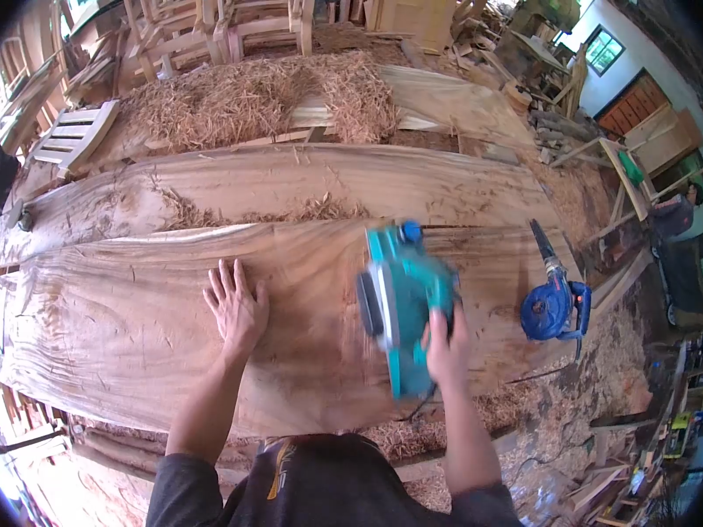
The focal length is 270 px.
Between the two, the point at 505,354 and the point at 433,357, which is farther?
the point at 505,354

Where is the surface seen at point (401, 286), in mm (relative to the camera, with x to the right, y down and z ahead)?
(83, 38, 438)

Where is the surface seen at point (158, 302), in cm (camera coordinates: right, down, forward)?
(-39.9, 8.0, 44.9)

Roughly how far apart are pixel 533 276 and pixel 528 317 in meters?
0.177

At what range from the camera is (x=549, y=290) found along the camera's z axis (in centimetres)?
54.9

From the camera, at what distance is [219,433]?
313 millimetres

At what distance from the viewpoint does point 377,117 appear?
73.7 centimetres

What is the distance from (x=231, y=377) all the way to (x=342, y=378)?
0.668ft

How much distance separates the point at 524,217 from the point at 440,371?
2.203ft

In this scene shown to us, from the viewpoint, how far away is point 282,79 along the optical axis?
69.2 centimetres

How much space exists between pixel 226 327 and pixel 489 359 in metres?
0.585

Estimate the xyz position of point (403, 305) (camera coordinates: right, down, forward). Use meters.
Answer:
(0.085, 0.068, 0.434)

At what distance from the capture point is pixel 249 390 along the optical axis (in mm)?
433

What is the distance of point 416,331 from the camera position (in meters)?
0.434

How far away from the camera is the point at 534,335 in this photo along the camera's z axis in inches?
21.80

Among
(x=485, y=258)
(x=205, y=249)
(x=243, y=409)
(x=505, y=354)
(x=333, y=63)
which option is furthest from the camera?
(x=333, y=63)

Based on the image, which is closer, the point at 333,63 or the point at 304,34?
the point at 333,63

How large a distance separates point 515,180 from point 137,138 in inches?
50.75

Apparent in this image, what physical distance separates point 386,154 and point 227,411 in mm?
708

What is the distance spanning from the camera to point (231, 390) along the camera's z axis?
0.370 meters

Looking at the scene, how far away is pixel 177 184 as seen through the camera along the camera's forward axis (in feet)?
1.869

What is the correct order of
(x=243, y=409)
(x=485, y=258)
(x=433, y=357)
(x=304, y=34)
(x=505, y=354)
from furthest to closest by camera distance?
(x=304, y=34) > (x=485, y=258) > (x=505, y=354) > (x=243, y=409) > (x=433, y=357)

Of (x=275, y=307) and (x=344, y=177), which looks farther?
(x=344, y=177)
